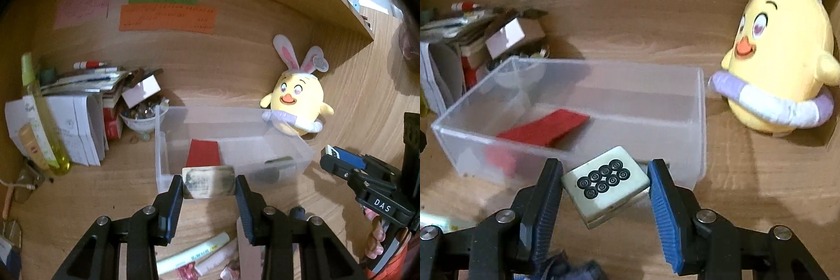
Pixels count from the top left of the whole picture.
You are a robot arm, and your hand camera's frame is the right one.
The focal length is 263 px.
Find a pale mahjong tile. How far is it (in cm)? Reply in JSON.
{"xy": [606, 192], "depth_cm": 10.9}
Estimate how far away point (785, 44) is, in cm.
21.2
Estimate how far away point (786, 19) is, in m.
0.210
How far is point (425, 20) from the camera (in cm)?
44.2
